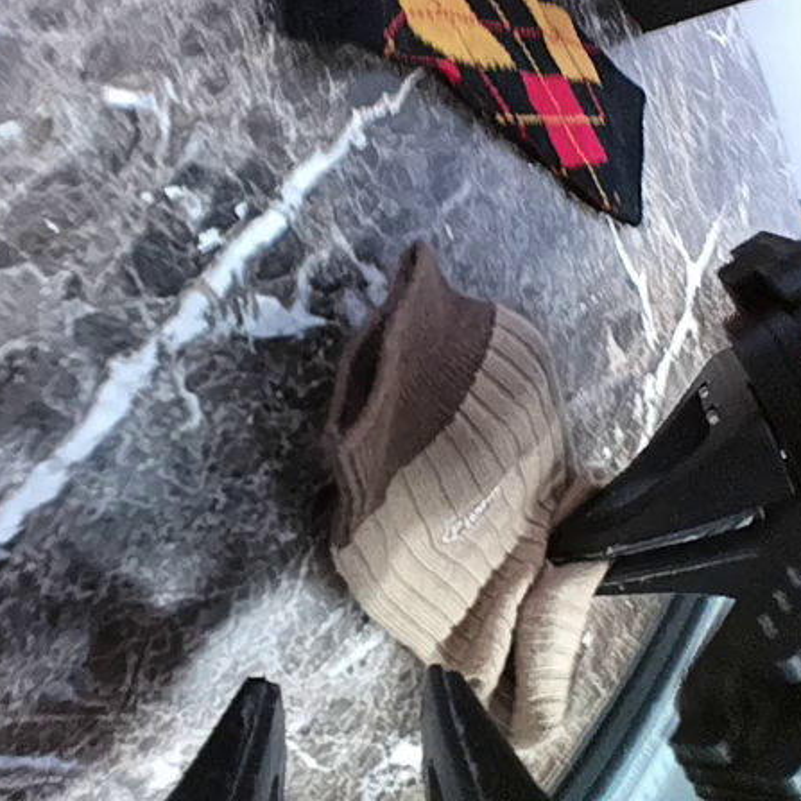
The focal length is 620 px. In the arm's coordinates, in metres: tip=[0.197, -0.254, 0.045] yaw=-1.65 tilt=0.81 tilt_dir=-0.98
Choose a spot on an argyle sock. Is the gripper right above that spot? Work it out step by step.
Argyle sock: pixel (452, 8)
Spot straight below the gripper: (247, 639)
Offset right in the image: about 0.062 m
Offset up in the image: about 0.164 m
Image right, in the arm's axes = (cos(yaw), sin(yaw)) = (cos(-1.65), sin(-1.65)) = (-0.079, -0.997)
Image up, in the arm's axes = (-sin(yaw), cos(yaw)) = (0.997, -0.079)
Move = offset right * image right + offset up * image up = 0.062 * (-0.079, -0.997) + 0.164 * (0.997, -0.079) = (0.159, -0.075) m
Goal = tip + move = (0.197, -0.254) + (0.159, -0.075) = (0.356, -0.329) m
Distance to move = sqrt(0.159^2 + (-0.075)^2) = 0.176 m
Lined up (within 0.02 m)? 0.176 >= 0.02, so no
